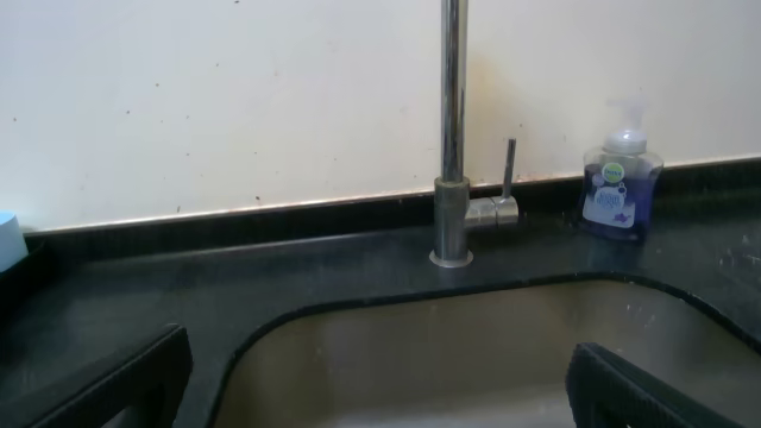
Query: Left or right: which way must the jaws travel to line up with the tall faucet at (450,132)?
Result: Right
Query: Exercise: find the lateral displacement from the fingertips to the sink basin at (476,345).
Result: Right: 9 cm
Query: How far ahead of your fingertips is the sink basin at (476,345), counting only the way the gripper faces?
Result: Approx. 22 cm
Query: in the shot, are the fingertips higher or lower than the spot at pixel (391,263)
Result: Lower
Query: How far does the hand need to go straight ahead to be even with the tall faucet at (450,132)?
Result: Approx. 37 cm
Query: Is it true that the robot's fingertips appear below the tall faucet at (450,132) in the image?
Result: Yes
